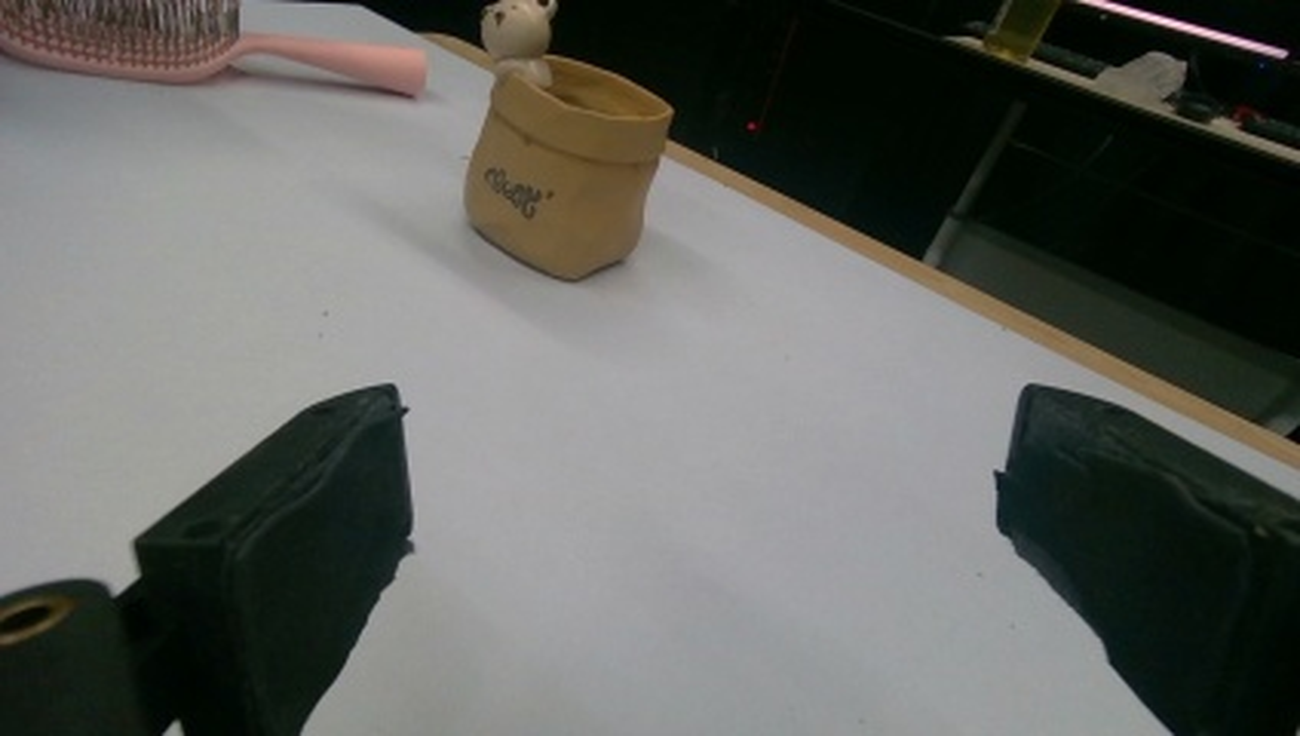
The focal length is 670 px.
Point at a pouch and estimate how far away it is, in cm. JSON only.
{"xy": [565, 170], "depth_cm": 27.0}
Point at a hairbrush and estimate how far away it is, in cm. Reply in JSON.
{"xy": [154, 35], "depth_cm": 35.7}
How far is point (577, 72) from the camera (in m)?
0.310
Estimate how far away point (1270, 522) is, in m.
0.057
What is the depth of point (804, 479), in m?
0.233
